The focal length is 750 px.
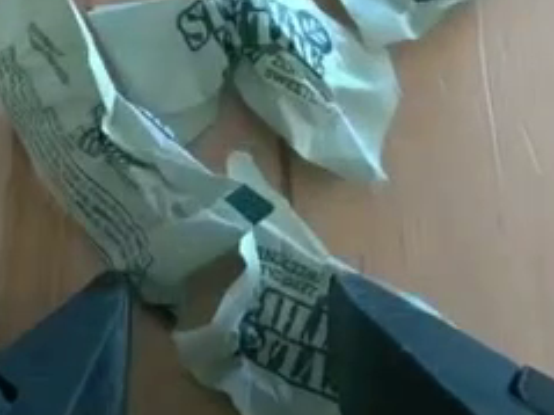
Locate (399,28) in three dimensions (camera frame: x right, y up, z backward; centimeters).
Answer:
(2.1, 3.2, -13.7)

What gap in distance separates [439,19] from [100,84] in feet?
0.209

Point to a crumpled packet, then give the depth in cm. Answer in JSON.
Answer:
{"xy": [281, 318], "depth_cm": 11.1}

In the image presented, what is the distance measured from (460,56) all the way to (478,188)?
0.088ft

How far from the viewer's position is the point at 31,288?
0.108 meters

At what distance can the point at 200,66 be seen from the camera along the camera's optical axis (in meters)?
0.121

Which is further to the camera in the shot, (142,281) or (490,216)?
(490,216)

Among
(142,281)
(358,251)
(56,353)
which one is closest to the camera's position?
(56,353)

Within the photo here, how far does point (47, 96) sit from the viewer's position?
108 millimetres

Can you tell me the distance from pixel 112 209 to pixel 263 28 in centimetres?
3.7

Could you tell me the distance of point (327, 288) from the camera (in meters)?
0.113

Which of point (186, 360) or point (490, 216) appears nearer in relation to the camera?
point (186, 360)

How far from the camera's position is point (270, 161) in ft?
0.413

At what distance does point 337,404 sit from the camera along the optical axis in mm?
110

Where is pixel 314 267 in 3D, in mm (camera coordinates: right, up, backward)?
(5, -9, -115)

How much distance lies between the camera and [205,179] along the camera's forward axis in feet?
0.364

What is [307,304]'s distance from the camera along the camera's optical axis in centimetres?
11.3

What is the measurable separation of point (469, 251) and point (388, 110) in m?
0.028
